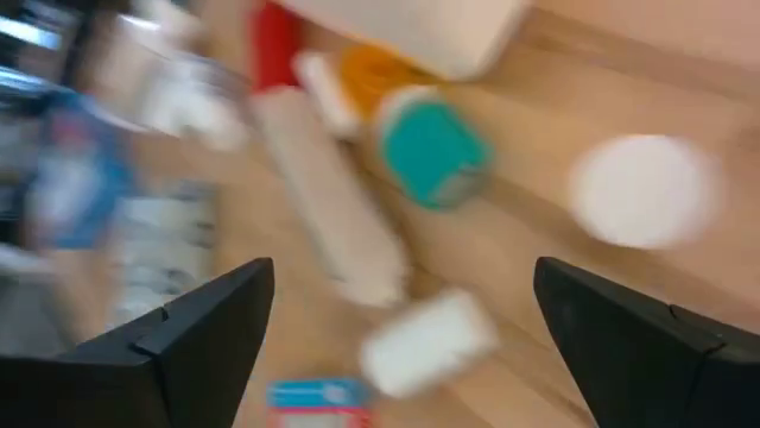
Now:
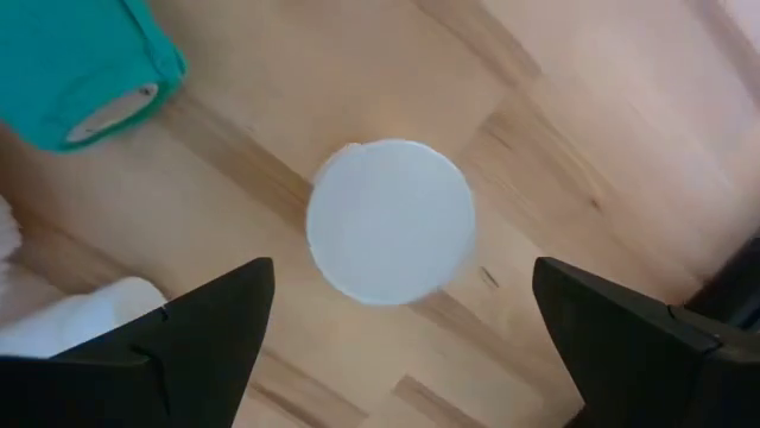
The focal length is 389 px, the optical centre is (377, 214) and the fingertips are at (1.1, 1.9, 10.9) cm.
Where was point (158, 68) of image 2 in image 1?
[469, 152]
